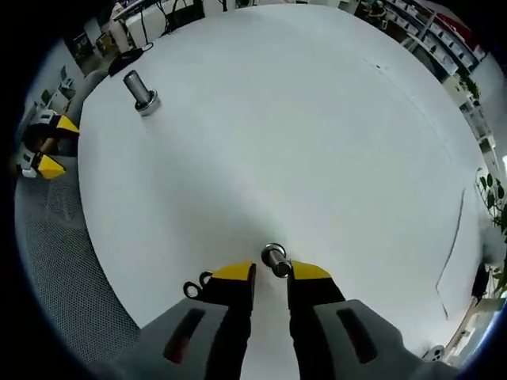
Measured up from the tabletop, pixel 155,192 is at 0.0 centimetres.
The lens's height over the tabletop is 14.5 centimetres.
